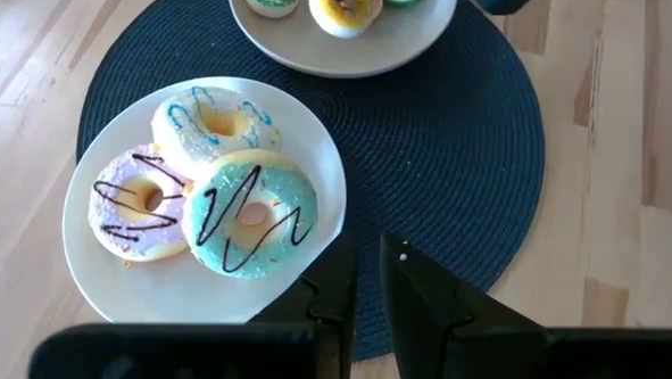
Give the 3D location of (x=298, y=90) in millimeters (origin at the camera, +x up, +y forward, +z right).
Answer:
(85, 319, -32)

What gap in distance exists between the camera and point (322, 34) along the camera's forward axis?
13.01 inches

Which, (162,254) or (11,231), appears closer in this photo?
(162,254)

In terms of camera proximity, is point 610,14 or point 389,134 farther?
point 610,14

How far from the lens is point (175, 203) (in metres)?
0.246

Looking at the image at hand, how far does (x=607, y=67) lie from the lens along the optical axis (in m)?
0.332

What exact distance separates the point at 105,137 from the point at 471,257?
0.938 feet

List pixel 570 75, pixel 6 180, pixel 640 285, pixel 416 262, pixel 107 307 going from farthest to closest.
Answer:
1. pixel 570 75
2. pixel 6 180
3. pixel 640 285
4. pixel 107 307
5. pixel 416 262

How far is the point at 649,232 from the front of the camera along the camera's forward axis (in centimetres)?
27.8

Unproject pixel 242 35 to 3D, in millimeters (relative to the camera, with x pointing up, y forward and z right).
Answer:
(141, 337, -86)

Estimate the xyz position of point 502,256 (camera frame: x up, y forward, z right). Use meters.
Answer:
(-0.050, 0.271, 0.123)

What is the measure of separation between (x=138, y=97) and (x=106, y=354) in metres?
0.328

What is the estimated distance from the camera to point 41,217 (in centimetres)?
27.8

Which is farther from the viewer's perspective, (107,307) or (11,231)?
(11,231)

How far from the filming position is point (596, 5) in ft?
1.173

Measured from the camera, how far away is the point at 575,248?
27.4cm

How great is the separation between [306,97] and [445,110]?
11.9 centimetres

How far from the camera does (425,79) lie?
324 millimetres

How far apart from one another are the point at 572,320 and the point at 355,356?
0.513 ft

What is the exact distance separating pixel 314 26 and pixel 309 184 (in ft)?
0.571

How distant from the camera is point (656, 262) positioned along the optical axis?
0.271 meters

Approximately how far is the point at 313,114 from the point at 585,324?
0.248m

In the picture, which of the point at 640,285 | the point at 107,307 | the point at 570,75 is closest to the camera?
the point at 107,307
